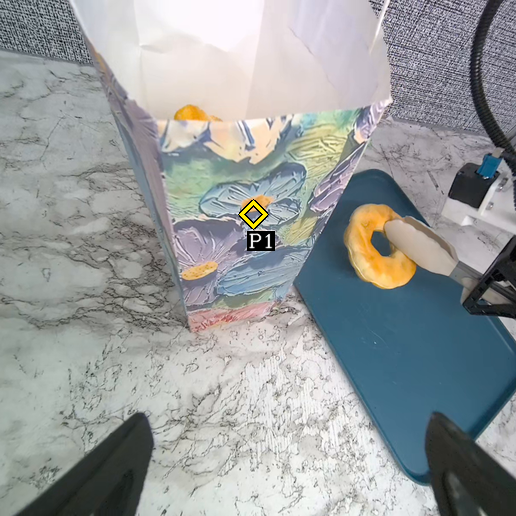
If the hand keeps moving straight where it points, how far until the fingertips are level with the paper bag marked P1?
4.1 in
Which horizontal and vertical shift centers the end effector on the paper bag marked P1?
0.7 in to the left, 1.4 in up
